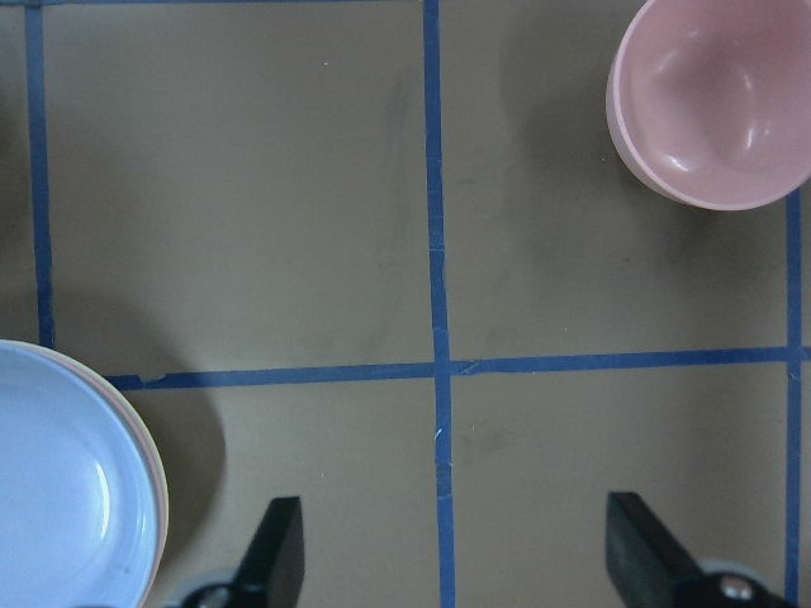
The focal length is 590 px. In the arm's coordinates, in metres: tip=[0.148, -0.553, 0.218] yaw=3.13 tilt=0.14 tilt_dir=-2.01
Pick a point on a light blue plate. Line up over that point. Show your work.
Light blue plate: at (80, 541)
Where the gripper would land: (408, 400)
Error right in the image ≈ -0.205 m
Error up in the image ≈ -0.081 m
Image right, in the arm's axes = (cos(yaw), sin(yaw)) = (cos(3.13), sin(3.13)) = (-1.000, 0.012)
Image up, in the arm's axes = (-sin(yaw), cos(yaw)) = (-0.012, -1.000)
Move = error right × image right + error up × image up = -0.205 × (-1.000, 0.012) + (-0.081) × (-0.012, -1.000) = (0.206, 0.079) m
New position = tip + move = (0.148, -0.553) + (0.206, 0.079) = (0.354, -0.474) m
Length of the move = √(0.206² + 0.079²) = 0.221 m
Lined up before the move (within 0.02 m)? 0.221 ≥ 0.02, so no
